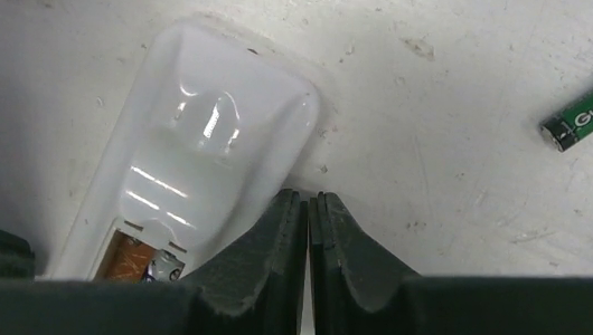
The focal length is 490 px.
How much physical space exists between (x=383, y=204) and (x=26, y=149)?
0.371 ft

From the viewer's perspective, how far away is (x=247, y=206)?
5.68 inches

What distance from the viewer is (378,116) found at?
0.143 m

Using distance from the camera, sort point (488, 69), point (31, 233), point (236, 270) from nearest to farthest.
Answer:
point (236, 270), point (488, 69), point (31, 233)

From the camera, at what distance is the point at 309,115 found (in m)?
0.142

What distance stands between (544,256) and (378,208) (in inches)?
2.16

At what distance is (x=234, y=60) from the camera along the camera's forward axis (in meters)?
0.138

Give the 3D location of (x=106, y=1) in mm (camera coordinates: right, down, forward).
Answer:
(-55, -48, 140)

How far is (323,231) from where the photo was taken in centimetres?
11.2

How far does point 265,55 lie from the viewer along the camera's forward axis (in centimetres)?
14.0

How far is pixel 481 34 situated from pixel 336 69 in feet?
0.139

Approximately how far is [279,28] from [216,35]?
1.8 centimetres

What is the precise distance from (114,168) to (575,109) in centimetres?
13.4

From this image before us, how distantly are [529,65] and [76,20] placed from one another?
0.132 m

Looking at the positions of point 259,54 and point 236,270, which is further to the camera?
point 259,54

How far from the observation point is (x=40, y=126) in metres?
0.153

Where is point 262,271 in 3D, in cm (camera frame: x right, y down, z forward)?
(-0.6, 1.8, 8.5)

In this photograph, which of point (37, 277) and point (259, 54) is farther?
point (37, 277)

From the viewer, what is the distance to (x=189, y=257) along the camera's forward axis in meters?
0.143

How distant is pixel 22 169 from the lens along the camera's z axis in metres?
0.157

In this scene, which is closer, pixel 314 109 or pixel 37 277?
pixel 314 109

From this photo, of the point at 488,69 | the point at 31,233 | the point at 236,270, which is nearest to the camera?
the point at 236,270

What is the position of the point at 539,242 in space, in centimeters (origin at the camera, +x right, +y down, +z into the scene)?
(7.6, 2.4, 15.0)
